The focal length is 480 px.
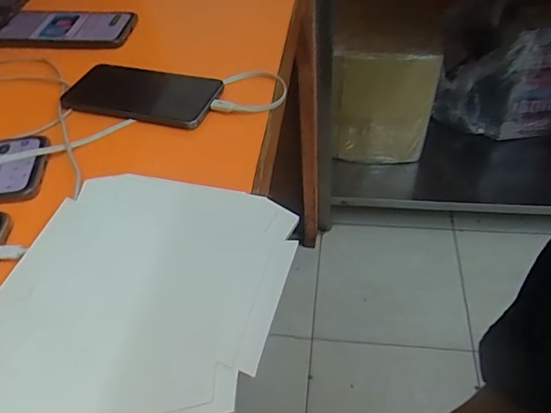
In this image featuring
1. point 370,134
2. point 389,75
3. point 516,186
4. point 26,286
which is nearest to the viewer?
point 26,286

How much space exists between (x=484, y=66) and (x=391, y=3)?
295 millimetres

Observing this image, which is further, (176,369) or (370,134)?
(370,134)

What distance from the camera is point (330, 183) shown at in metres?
1.395

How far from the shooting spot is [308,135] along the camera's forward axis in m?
1.089

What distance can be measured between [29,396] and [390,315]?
1.036 meters

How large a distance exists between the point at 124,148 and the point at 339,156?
94.7 centimetres

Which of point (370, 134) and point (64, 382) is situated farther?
point (370, 134)

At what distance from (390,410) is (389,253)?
43.8cm

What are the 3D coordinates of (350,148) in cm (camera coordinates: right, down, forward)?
(21.0, -16.1, 133.9)

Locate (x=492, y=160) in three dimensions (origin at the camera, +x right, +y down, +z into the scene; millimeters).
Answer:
(636, -134, 1401)

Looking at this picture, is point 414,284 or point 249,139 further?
point 414,284

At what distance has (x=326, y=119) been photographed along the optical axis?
4.219ft

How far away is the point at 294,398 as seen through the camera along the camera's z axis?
1083mm

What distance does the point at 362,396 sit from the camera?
3.538ft

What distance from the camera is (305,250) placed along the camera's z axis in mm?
1342

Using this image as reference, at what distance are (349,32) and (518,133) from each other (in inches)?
22.01

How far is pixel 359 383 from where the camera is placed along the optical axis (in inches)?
43.42

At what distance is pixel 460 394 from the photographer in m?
1.045

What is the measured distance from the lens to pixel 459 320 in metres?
1.173

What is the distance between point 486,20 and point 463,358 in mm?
875

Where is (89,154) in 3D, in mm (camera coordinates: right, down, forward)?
(-180, -50, 462)

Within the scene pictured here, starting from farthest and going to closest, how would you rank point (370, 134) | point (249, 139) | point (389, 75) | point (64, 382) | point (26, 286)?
point (370, 134) > point (389, 75) > point (249, 139) > point (26, 286) > point (64, 382)
